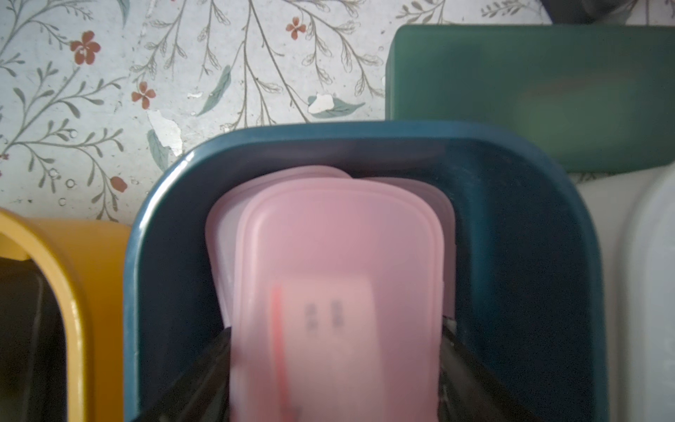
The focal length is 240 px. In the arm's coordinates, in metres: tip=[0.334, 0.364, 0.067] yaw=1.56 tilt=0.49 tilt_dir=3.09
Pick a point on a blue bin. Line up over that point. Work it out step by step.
Blue bin: pixel (531, 314)
Going straight down, the gripper lands at: (334, 294)
Error right in the picture: about 0.085 m
Error up in the picture: about 0.008 m, ignoring height (the point only appears below the landing spot because of the viewpoint)
Picture right, in the arm's axes = (cos(yaw), sin(yaw)) = (cos(1.56), sin(1.56)) = (0.011, 1.000)
Picture up, in the arm's axes = (-sin(yaw), cos(yaw)) = (-1.000, 0.011)
Move = error right * picture right + error up * picture up = 0.085 * (0.011, 1.000) + 0.008 * (-1.000, 0.011) = (-0.007, 0.085) m
New position = tip + move = (0.334, 0.364) + (-0.007, 0.085) = (0.327, 0.449) m
Distance to move = sqrt((-0.007)^2 + 0.085^2) = 0.085 m
Lined up already (within 0.02 m)? 0.085 >= 0.02, so no
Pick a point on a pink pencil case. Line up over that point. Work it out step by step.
Pink pencil case: pixel (228, 207)
Going straight down, the gripper lands at: (334, 294)
Error right in the picture: about -0.048 m
Error up in the picture: about 0.049 m
Picture right, in the arm's axes = (cos(yaw), sin(yaw)) = (cos(1.56), sin(1.56)) = (0.011, 1.000)
Picture up, in the arm's axes = (-sin(yaw), cos(yaw)) = (-1.000, 0.011)
Move = error right * picture right + error up * picture up = -0.048 * (0.011, 1.000) + 0.049 * (-1.000, 0.011) = (-0.050, -0.047) m
New position = tip + move = (0.334, 0.364) + (-0.050, -0.047) = (0.284, 0.317) m
Distance to move = sqrt((-0.050)^2 + (-0.047)^2) = 0.069 m
Lined up already (within 0.02 m)? 0.069 >= 0.02, so no
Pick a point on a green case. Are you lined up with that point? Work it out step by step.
Green case: pixel (577, 87)
Going straight down, the gripper lands at: (334, 294)
Error right in the picture: about 0.136 m
Error up in the picture: about 0.115 m
Picture right, in the arm's axes = (cos(yaw), sin(yaw)) = (cos(1.56), sin(1.56)) = (0.011, 1.000)
Picture up, in the arm's axes = (-sin(yaw), cos(yaw)) = (-1.000, 0.011)
Move = error right * picture right + error up * picture up = 0.136 * (0.011, 1.000) + 0.115 * (-1.000, 0.011) = (-0.114, 0.137) m
New position = tip + move = (0.334, 0.364) + (-0.114, 0.137) = (0.220, 0.501) m
Distance to move = sqrt((-0.114)^2 + 0.137^2) = 0.178 m
Lined up (within 0.02 m)? 0.178 >= 0.02, so no
